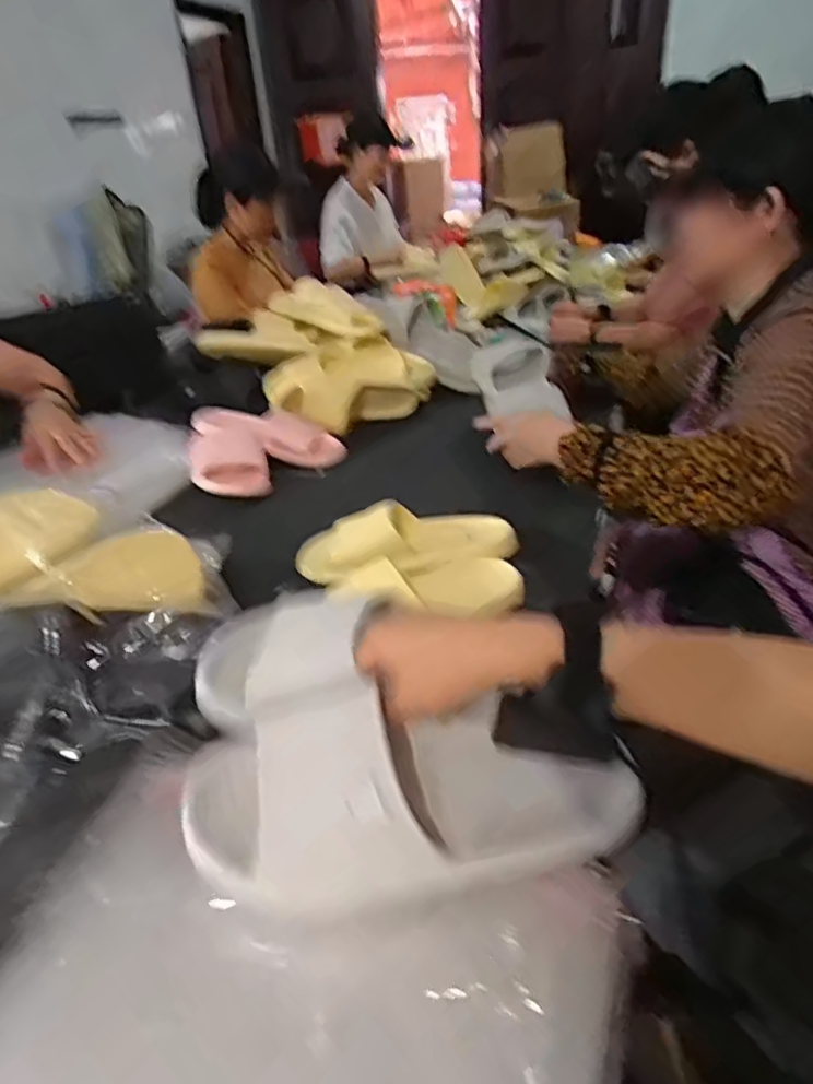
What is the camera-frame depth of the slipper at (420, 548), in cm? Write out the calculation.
Edge pixels: (295, 558), (510, 526)
Actual span parallel to the image plane ≈ 26.1 cm
Span in pixels = √((510 − 295)² + (558 − 526)²) = 217 px
Focal length ≈ 650 px
Distance from the camera = focal length × actual span ÷ span in pixels = 650 × 26.1 ÷ 217 = 78.2 cm
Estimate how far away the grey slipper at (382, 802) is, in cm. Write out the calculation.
Edge pixels: (197, 872), (622, 763)
Actual span parallel to the image plane ≈ 25.3 cm
Span in pixels = √((622 − 197)² + (872 − 763)²) = 439 px
Distance from the camera = focal length × actual span ÷ span in pixels = 650 × 25.3 ÷ 439 = 37.5 cm
